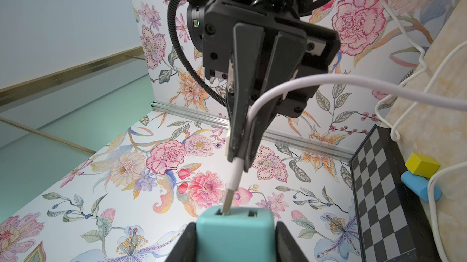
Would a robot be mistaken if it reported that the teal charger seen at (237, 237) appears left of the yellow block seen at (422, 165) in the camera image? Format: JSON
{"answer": "no"}
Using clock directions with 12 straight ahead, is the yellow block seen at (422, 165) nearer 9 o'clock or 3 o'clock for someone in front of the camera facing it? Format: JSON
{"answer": "9 o'clock"}
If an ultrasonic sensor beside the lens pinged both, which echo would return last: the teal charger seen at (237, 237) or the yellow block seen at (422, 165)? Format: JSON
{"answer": "the yellow block"}
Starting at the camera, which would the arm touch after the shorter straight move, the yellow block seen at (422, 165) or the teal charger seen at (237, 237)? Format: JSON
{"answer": "the teal charger"}
